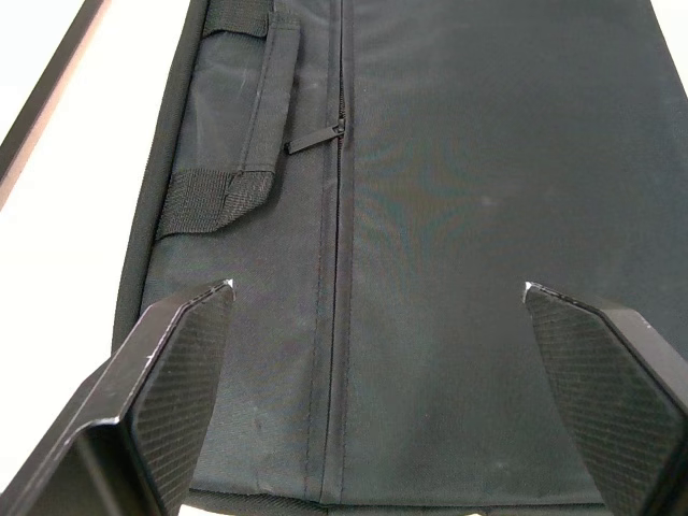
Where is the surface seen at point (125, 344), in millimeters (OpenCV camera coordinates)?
(-35, 15, 69)

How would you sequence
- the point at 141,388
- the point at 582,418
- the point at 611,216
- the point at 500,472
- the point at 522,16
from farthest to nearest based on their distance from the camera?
the point at 522,16
the point at 611,216
the point at 500,472
the point at 582,418
the point at 141,388

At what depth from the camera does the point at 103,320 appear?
198mm

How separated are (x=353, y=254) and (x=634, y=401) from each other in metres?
0.155

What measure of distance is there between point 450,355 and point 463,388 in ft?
0.050

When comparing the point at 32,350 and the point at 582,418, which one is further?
the point at 32,350

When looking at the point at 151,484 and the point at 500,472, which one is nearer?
the point at 151,484

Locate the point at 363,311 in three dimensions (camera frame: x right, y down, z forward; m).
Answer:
(0.010, 0.026, 0.202)

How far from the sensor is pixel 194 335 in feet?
0.256

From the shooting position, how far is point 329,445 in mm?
177

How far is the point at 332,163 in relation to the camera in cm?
23.7

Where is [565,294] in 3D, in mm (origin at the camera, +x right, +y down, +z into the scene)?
(47, 8, 90)

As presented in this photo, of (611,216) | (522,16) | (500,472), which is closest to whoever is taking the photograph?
(500,472)

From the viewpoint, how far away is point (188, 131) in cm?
24.7

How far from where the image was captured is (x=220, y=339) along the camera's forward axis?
94 mm

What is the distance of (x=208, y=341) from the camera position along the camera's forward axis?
8.5 cm

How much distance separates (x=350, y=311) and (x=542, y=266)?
0.102 meters

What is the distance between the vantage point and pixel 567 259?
22.0cm

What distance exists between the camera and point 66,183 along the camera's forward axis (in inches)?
9.12

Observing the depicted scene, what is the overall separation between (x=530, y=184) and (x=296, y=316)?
0.151m

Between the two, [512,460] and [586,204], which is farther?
[586,204]

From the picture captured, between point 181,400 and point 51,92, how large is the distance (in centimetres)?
27.2

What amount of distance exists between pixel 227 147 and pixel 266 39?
94 mm
